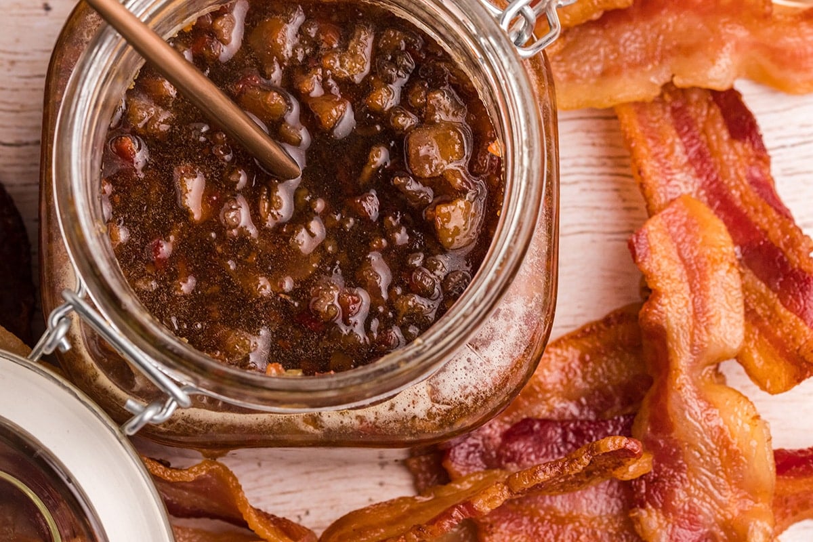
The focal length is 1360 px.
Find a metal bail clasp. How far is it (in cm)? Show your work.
Position in the image: (124, 349)
Edges: (53, 310), (173, 411)
Size in the image = sqrt((173 - 53)^2 + (411 - 310)^2) = 157 px
Actual size: about 2.9 cm
Depth = focal length * actual size / size in the image = 1360 * 2.9 / 157 = 25.1 cm
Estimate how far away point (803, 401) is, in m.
0.321
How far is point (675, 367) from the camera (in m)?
0.299
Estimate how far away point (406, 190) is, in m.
0.253
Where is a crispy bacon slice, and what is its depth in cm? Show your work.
Position in the image: (587, 374)
Edges: (497, 427), (639, 341)
Size in the image = sqrt((639 - 497)^2 + (427 - 341)^2) = 166 px
Actual size: about 3.8 cm
Depth = focal length * actual size / size in the image = 1360 * 3.8 / 166 = 31.1 cm
